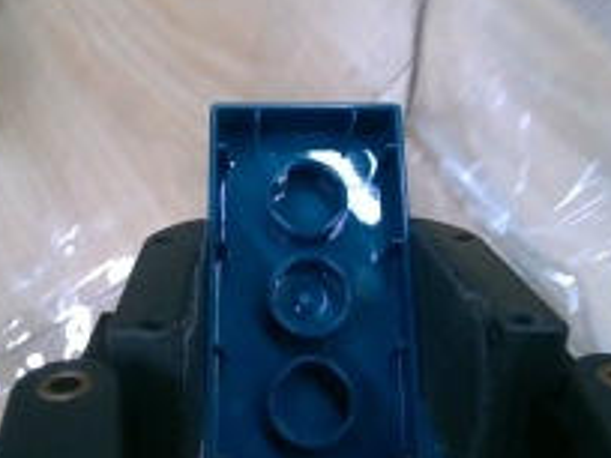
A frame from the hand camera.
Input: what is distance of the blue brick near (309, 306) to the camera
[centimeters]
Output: 9.6
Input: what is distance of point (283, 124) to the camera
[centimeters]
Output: 11.0
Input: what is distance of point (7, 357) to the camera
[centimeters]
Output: 27.8
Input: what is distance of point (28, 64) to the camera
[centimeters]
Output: 32.0
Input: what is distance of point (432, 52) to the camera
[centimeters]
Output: 30.2
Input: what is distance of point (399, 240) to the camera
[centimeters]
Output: 9.9
